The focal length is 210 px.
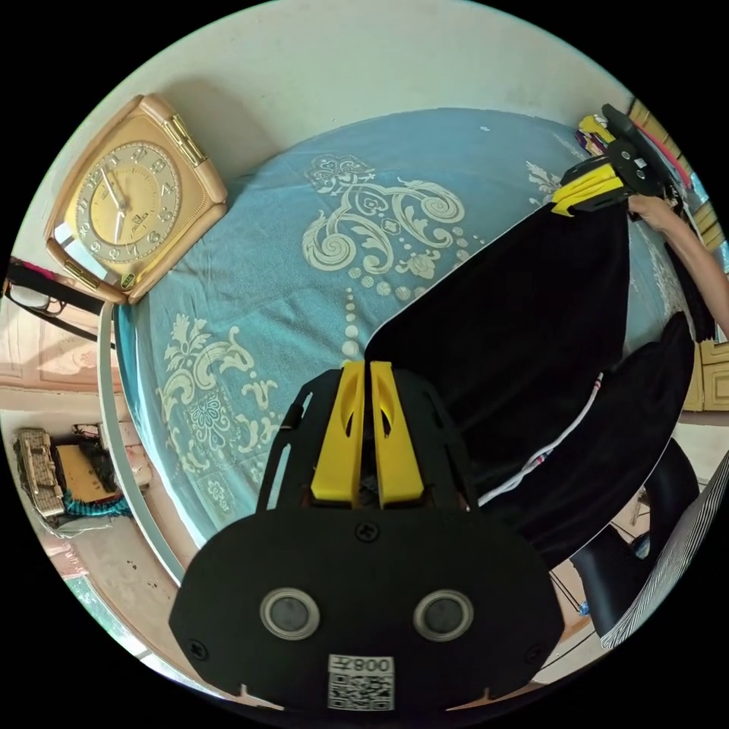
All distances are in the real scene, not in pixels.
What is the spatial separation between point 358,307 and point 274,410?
0.226 m

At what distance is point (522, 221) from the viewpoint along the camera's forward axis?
288 mm

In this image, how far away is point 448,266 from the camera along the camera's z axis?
0.327 m

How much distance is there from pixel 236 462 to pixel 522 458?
0.507 meters

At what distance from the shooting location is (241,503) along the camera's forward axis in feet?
1.115

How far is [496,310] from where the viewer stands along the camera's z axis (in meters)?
0.294

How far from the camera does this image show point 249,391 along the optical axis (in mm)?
353

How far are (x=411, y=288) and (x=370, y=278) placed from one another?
0.236ft

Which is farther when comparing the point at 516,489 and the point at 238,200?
the point at 238,200

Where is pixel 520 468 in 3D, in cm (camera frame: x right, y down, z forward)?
(24.7, 15.8, 27.0)

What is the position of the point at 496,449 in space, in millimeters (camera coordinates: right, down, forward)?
(192, 118, 271)

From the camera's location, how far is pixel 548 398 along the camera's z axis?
0.872ft

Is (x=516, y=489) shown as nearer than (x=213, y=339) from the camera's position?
Yes

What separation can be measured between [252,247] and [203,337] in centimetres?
21.8

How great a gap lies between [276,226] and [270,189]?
149 millimetres

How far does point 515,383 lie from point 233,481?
54.2 cm

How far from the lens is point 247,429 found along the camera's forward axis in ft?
1.145

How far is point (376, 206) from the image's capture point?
0.347 metres

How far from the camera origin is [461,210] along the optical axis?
328 mm

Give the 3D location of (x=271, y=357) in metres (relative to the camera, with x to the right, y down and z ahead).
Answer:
(-0.168, -0.024, 0.352)
